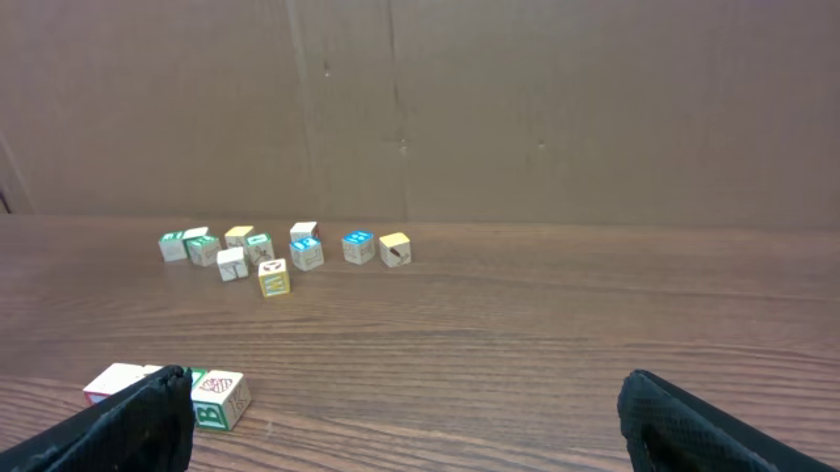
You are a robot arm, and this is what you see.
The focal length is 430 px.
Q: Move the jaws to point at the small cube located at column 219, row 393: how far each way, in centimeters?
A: 14.7 cm to the left and 16.7 cm down
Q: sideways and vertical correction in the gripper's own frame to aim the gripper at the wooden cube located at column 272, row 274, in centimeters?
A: 16.4 cm to the left and 16.8 cm down
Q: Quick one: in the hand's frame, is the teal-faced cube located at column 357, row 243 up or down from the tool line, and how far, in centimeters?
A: 15.9 cm down
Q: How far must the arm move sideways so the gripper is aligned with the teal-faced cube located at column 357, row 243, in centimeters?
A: 7.6 cm to the left
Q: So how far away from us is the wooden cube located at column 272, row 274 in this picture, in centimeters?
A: ~47.7 cm
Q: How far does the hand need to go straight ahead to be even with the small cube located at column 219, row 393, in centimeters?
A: ~16.4 cm
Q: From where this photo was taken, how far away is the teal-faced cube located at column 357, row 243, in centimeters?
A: ~53.1 cm
